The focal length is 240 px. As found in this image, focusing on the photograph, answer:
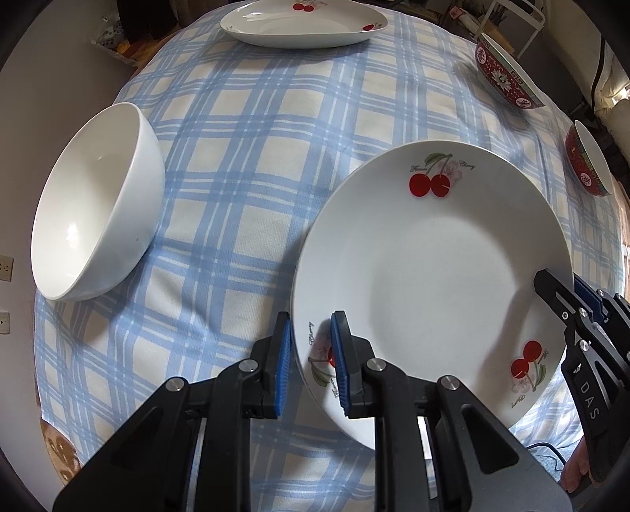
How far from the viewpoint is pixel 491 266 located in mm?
130

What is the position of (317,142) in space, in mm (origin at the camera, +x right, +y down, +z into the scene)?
(4, -75, 147)

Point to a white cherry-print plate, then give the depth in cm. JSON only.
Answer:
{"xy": [428, 275], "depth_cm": 13.3}

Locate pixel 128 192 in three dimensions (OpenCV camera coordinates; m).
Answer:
(-0.084, -0.030, 0.086)

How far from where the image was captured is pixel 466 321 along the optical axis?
12.8cm

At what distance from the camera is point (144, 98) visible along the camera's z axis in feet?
0.584

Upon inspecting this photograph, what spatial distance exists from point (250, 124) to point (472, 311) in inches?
7.77

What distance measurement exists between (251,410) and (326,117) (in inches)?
6.85

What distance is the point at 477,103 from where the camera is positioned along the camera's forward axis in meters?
0.161

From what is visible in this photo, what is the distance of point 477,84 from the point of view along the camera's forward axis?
172mm

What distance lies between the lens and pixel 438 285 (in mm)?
132

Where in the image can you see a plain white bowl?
(94,201)

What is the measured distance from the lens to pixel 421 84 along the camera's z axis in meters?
0.165

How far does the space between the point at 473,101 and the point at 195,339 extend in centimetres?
30.6

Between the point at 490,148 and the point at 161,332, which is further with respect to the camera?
the point at 490,148

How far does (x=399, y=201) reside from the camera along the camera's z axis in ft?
0.429

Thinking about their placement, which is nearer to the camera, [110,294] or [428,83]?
[110,294]

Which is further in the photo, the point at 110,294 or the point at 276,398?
the point at 110,294

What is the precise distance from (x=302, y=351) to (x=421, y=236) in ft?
0.309
